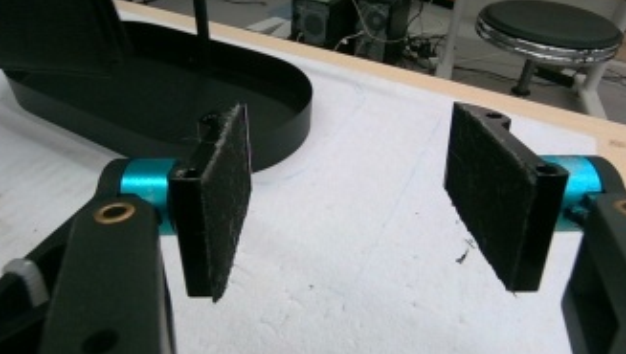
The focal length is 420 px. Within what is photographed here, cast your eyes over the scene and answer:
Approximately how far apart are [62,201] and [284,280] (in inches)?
6.20

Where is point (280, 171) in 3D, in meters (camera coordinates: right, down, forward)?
(-0.023, -0.004, 0.301)

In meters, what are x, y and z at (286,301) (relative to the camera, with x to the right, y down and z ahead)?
(-0.014, 0.065, 0.220)

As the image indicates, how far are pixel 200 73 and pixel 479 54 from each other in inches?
78.23

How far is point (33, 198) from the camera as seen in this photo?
27.2 cm

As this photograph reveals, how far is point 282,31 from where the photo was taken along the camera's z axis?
1.830m

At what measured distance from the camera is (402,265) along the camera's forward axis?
240 millimetres

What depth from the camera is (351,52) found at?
1771 millimetres

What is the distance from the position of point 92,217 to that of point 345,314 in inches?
6.58

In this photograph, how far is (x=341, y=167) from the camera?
1.009ft

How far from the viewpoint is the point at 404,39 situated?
6.240ft

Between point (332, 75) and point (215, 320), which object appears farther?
point (332, 75)

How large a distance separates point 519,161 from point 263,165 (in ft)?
0.767

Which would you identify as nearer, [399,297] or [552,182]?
[552,182]

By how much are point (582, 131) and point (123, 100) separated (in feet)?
1.393

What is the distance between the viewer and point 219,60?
1.339 ft

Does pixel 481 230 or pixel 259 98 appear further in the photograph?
pixel 259 98

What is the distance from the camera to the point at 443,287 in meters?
0.229

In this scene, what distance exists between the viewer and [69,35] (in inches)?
8.75

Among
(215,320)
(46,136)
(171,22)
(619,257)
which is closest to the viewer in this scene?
(619,257)

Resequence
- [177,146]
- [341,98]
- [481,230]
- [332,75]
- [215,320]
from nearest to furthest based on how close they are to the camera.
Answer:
[481,230]
[215,320]
[177,146]
[341,98]
[332,75]

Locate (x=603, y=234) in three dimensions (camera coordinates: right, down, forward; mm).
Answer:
(47, 9, 67)

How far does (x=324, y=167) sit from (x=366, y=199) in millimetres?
44
